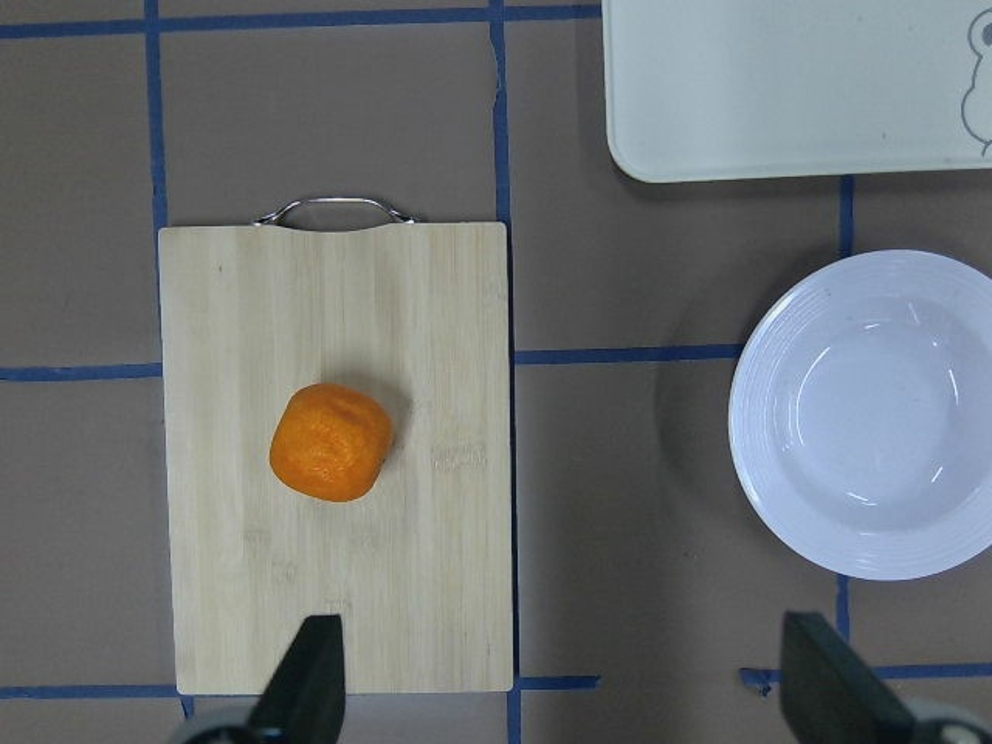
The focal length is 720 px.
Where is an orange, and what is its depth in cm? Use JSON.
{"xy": [329, 440], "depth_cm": 43.7}
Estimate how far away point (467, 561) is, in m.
0.511
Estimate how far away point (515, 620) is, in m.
0.521
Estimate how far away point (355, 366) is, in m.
0.502
